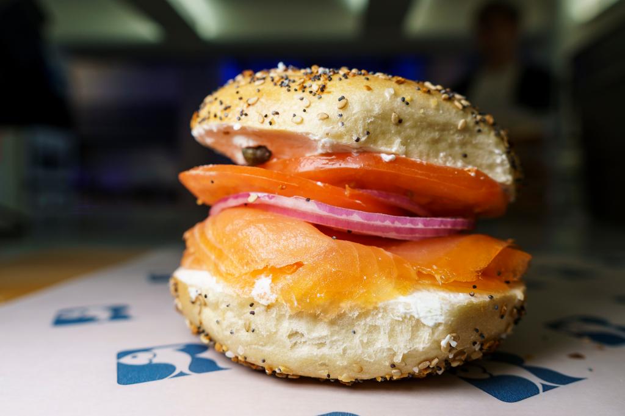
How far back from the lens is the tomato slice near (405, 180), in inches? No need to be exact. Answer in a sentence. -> Seen from the camera, the tomato slice near (405, 180) lies at a depth of 8 in.
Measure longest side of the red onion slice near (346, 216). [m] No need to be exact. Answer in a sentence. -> The actual length of the red onion slice near (346, 216) is close to 0.08 m.
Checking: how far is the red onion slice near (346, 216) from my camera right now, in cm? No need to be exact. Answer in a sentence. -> In this image, the depth of the red onion slice near (346, 216) is roughly 20 cm.
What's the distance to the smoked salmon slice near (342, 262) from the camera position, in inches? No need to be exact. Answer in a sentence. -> The camera sees the smoked salmon slice near (342, 262) at a depth of 7 in.
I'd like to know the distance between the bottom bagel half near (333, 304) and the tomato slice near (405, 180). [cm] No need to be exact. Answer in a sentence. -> The bottom bagel half near (333, 304) and the tomato slice near (405, 180) sit about 5 cm from each other.
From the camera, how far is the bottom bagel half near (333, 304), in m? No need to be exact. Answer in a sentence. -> The bottom bagel half near (333, 304) sits 0.19 m from the camera.
